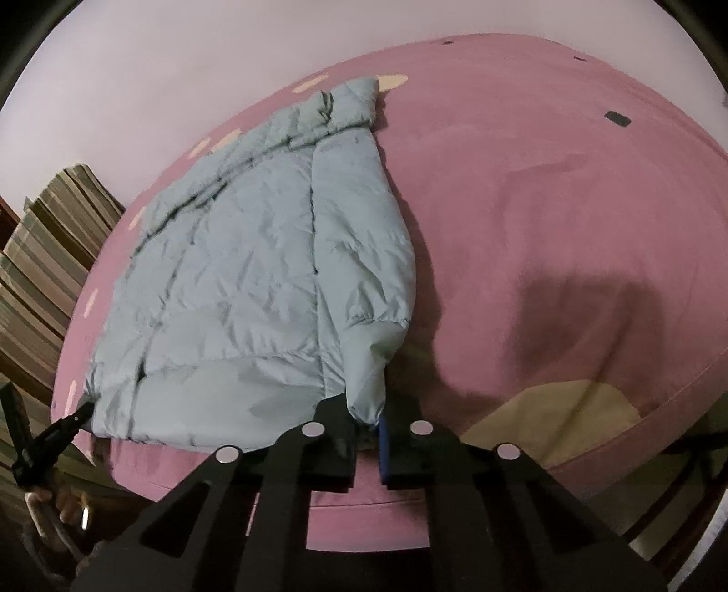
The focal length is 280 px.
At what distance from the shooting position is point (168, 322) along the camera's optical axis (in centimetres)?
18.5

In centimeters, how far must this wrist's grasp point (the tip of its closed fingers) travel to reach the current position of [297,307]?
5.7

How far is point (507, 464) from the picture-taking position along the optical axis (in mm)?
60

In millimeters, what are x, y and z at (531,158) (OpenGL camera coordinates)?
(126, 113, -165)

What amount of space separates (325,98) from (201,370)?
36.5 centimetres

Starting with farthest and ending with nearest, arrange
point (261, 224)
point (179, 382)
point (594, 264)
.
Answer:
point (261, 224)
point (179, 382)
point (594, 264)

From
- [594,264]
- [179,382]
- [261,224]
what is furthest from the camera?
[261,224]

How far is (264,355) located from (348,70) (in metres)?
0.69

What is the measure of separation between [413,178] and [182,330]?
0.679 feet

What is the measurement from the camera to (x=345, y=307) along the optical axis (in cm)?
12.5

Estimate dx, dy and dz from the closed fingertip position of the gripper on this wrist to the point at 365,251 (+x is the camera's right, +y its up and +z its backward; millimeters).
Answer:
(-2, 65, -15)

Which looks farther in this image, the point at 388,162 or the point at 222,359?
the point at 388,162

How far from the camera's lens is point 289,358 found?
134 millimetres

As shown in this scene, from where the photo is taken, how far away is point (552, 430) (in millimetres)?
88

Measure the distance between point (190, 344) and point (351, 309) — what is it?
0.400 feet

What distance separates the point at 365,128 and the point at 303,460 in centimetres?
29.9

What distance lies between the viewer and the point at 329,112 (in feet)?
0.94

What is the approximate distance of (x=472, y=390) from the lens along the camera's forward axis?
0.11 m

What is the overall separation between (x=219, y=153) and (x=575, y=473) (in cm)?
50.8

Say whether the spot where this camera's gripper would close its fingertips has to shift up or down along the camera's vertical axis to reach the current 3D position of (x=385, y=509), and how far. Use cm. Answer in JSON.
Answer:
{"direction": "down", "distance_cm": 4.9}

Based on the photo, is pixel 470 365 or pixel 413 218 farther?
pixel 413 218

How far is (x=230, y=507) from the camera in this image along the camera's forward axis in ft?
0.16

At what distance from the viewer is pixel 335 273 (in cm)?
14.1

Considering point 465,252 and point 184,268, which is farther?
point 184,268

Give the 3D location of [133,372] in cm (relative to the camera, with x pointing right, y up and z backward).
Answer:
(-19.4, -5.5, -16.5)

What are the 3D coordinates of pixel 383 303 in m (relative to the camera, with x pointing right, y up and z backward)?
(0.007, 0.001, -0.121)

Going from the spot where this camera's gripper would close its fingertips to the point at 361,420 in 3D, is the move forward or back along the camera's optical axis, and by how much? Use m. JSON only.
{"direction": "back", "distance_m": 0.041}
